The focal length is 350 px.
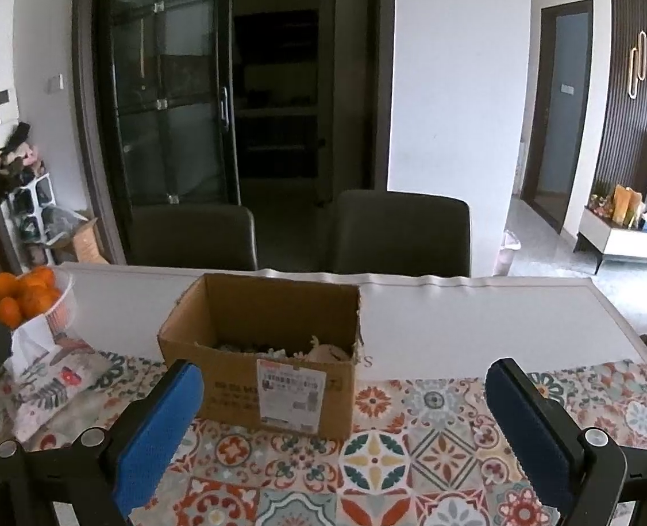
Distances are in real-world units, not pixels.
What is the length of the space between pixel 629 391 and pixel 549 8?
3.65m

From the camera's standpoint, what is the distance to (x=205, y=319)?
513 millimetres

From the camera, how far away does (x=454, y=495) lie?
33.8cm

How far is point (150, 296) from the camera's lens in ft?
2.31

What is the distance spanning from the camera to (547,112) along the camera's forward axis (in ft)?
9.54

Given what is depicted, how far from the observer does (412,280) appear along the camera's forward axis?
74.3cm

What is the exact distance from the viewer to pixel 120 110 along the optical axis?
1.49 meters

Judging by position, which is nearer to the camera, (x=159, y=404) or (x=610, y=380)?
(x=159, y=404)

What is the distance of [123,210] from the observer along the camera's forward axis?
5.814 ft

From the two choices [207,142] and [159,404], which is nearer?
[159,404]

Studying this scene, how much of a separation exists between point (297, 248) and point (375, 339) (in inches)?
69.36

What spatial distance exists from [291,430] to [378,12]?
4.762 ft

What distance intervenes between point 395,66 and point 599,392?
1310 millimetres

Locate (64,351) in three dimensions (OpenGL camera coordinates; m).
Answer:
(-0.429, -0.144, -0.456)

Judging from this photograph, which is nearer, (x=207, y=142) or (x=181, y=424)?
(x=181, y=424)

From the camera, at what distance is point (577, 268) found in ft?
7.00

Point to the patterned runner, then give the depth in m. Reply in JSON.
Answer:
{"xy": [385, 487], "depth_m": 0.359}

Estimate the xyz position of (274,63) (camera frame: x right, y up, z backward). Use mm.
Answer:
(-478, 1848, -2906)
